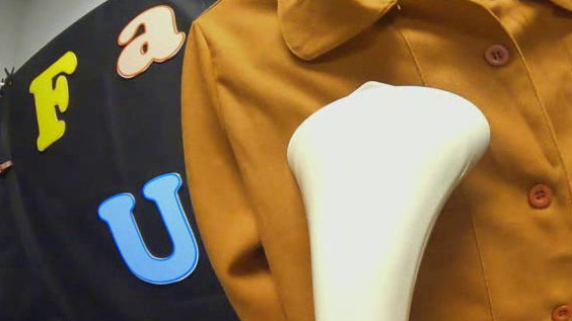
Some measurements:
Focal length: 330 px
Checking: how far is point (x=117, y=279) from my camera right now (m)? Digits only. 0.893
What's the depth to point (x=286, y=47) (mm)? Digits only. 218
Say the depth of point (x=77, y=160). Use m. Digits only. 0.912
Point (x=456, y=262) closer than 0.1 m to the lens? no
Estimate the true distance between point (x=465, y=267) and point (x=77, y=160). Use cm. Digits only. 108.1
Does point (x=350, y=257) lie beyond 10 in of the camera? no
